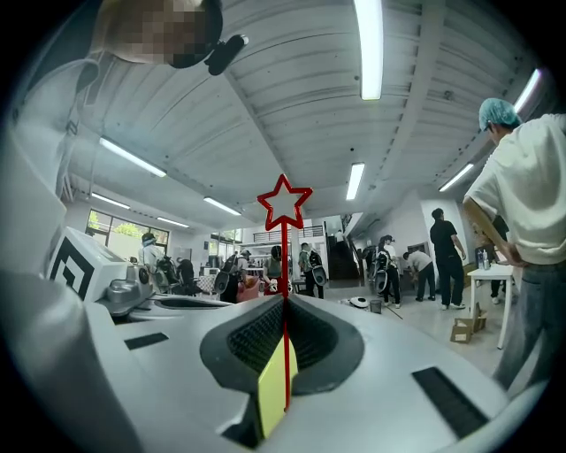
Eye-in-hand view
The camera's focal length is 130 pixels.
| estimated depth of the surface at (352, 171) | 206cm |
| range to the surface at (223, 228) | 556cm |
| depth reading for the surface at (236, 169) | 256cm |
